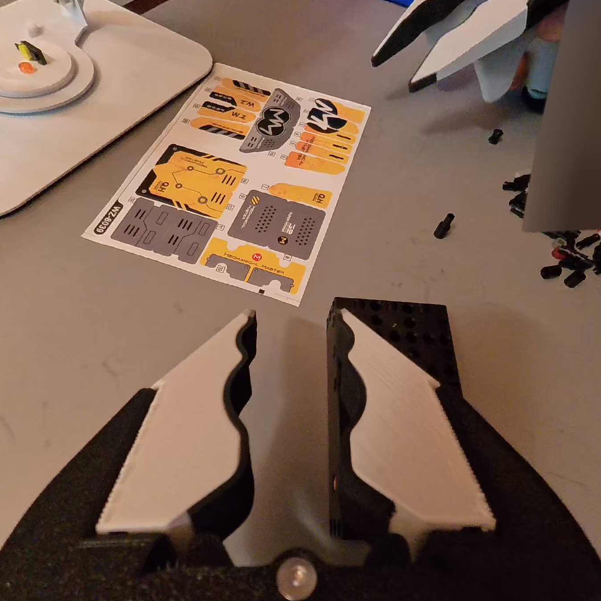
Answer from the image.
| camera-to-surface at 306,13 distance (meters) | 0.37 |
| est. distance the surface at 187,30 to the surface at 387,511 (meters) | 0.39 |
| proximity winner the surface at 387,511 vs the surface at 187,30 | surface at 387,511 |
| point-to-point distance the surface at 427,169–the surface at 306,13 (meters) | 0.21 |
